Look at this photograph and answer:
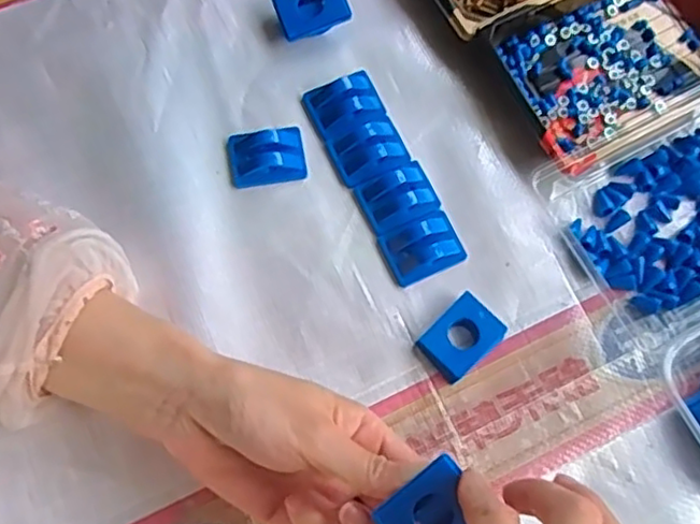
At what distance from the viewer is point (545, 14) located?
44.7 cm

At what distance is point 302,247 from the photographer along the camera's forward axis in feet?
1.335

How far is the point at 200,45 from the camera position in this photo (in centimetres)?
43.8

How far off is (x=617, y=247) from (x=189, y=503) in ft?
0.932

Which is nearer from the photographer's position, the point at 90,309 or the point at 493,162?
the point at 90,309

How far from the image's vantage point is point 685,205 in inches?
16.65

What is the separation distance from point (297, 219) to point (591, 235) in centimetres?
17.7

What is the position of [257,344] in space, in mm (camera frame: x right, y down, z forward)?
(-52, 46, 388)

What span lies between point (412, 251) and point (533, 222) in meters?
0.080

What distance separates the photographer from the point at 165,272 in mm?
398

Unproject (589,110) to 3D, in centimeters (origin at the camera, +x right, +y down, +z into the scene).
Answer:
(15.3, -9.7, 43.9)

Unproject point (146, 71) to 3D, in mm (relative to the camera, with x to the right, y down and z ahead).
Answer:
(-126, -119, 426)

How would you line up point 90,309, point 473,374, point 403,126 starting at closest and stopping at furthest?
point 90,309 → point 473,374 → point 403,126

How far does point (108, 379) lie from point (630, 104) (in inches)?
13.92

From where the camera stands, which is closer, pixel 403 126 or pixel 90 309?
pixel 90 309

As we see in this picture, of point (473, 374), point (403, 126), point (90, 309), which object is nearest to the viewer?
point (90, 309)

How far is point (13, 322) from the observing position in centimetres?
31.3

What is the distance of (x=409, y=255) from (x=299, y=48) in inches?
6.18

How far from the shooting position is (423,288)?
404 millimetres

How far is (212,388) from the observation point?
321mm

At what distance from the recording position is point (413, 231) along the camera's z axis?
1.320ft

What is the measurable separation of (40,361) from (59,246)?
56mm

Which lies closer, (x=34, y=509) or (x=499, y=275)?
(x=34, y=509)
